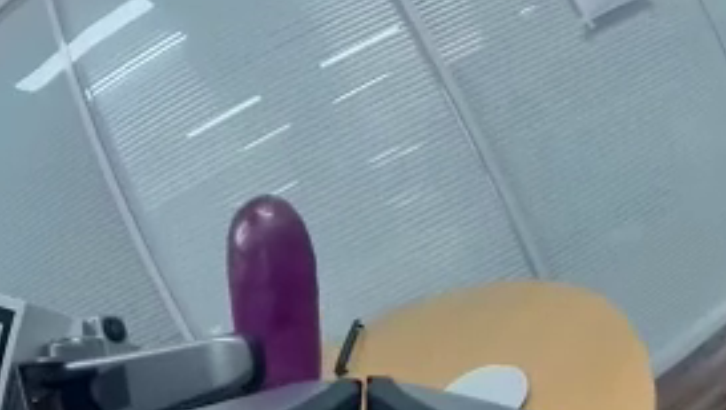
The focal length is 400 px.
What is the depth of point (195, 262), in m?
1.19
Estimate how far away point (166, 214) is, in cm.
118.8
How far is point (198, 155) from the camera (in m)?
1.19
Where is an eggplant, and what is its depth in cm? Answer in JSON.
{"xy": [275, 286], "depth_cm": 18.4}
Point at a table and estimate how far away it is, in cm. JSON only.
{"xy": [559, 342], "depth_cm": 59.5}
